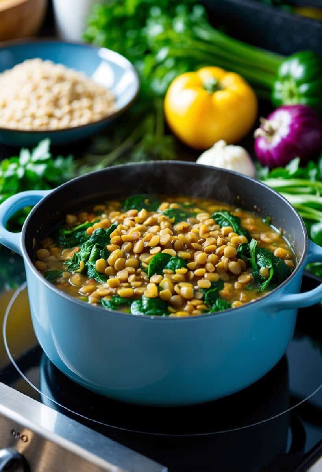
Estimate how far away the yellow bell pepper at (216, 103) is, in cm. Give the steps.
Endpoints: (164, 108), (257, 108)
Actual size ≈ 8.1 cm
Size in the image = 257 - 164 = 93 px
Focal length ≈ 950 px
Depth = focal length × actual size / size in the image = 950 × 8.1 / 93 = 82.7 cm
